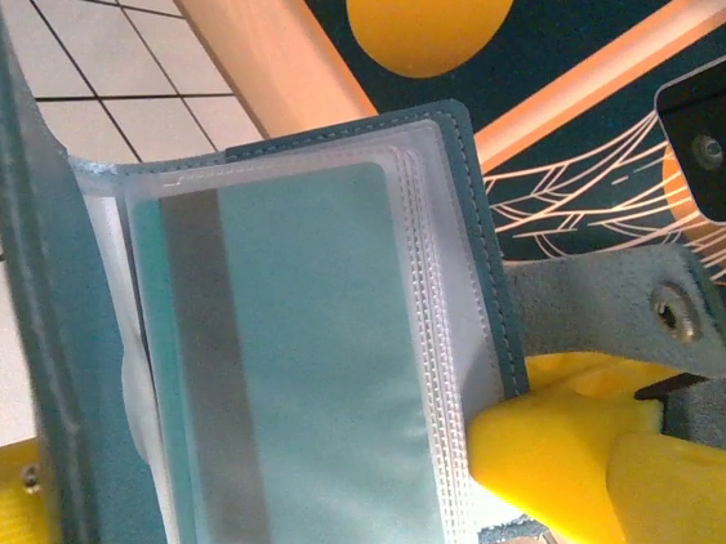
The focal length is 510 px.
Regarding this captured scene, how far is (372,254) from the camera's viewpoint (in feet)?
0.37

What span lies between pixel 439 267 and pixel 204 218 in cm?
5.3

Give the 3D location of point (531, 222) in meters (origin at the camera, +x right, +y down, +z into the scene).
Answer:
(0.185, -0.054, 0.563)

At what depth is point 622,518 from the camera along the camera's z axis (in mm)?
92

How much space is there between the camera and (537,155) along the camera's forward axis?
21.29 inches

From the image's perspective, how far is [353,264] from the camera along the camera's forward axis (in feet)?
0.36

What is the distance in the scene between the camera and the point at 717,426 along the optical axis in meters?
0.10

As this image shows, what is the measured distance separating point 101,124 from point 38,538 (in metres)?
0.37

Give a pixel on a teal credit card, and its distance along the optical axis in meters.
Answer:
(324, 371), 0.111 meters

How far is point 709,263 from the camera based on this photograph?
518 mm

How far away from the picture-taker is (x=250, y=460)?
0.358 ft

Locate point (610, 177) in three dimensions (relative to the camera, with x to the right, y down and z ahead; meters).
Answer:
(0.252, -0.097, 0.524)

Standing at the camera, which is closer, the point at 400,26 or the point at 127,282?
the point at 127,282

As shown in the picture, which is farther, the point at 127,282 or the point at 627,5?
the point at 627,5

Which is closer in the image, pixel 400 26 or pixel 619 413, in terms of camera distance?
pixel 619 413

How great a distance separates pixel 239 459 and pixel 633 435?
7.7cm

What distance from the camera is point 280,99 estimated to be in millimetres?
608

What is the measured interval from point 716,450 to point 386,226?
71mm

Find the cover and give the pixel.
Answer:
(14,281)
